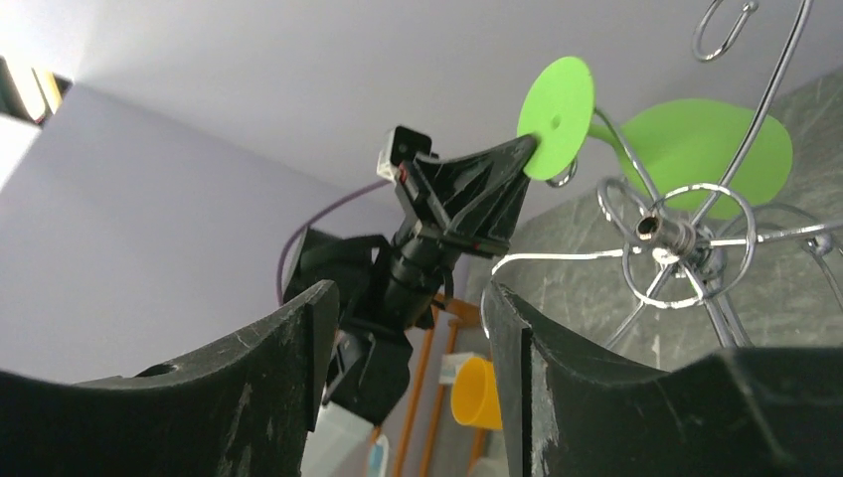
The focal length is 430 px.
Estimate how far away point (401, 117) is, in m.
0.71
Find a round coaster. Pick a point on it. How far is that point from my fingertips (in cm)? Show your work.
Where the fingertips would meet: at (412, 290), depth ≈ 14.9 cm
Round coaster: at (557, 109), depth ≈ 26.3 cm
Forward = object depth - fingertip depth = 26.3 - 14.9 = 11.4 cm
Right of the fingertips ≈ 8.4 cm
Down from the fingertips ≈ -9.6 cm
Straight-line distance = sqrt(forward^2 + right^2 + down^2) = sqrt(11.4^2 + 8.4^2 + (-9.6)^2) = 17.1 cm
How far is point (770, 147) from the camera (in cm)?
27.8
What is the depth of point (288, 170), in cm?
92.5
